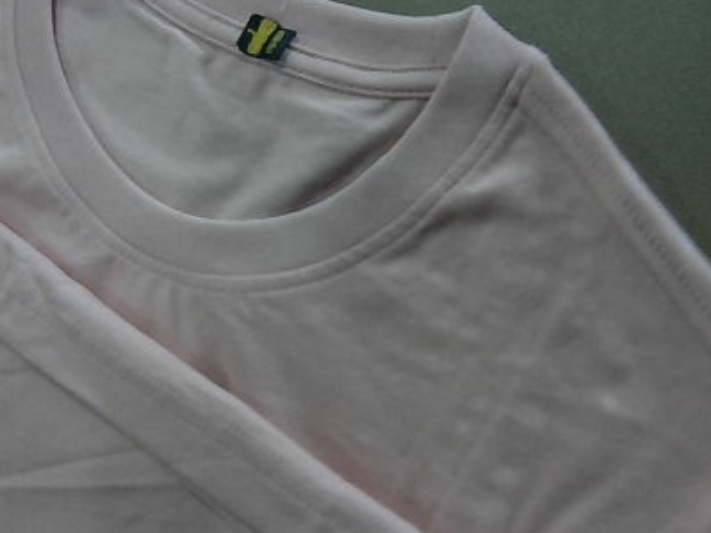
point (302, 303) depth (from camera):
9 inches
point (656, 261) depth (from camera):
8 inches
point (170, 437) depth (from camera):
10 inches
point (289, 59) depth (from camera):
9 inches
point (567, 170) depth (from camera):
8 inches
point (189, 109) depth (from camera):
10 inches
